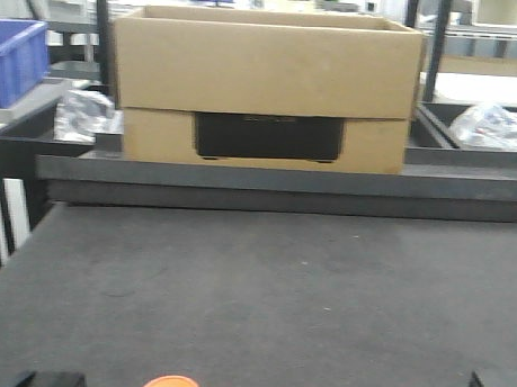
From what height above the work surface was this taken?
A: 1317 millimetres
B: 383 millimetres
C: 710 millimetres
B
